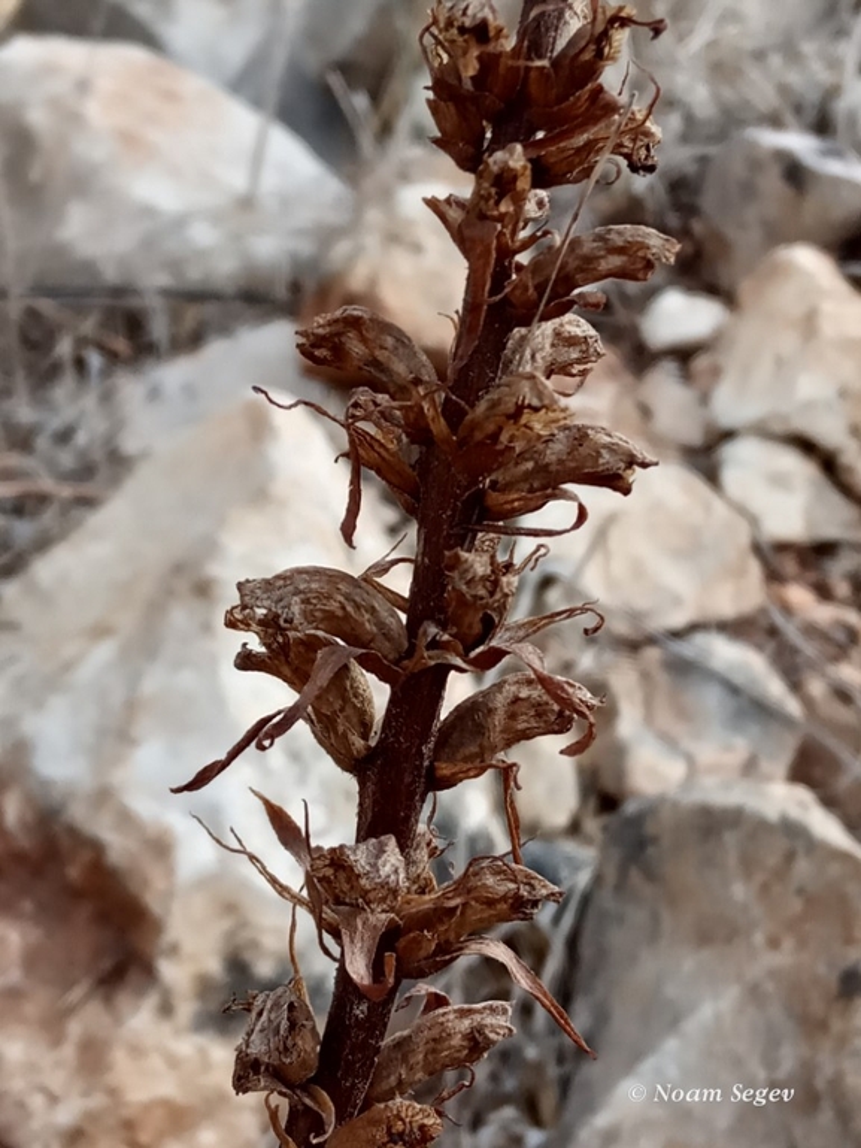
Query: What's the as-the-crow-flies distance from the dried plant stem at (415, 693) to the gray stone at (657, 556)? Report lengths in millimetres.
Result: approximately 326 millimetres
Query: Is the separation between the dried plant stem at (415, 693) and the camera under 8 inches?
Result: yes
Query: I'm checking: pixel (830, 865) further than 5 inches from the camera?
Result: yes
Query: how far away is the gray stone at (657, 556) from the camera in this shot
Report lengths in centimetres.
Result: approximately 46.2 centimetres
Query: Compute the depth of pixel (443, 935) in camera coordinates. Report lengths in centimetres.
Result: approximately 14.5 centimetres
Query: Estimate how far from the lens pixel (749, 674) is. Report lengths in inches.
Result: approximately 16.6 inches
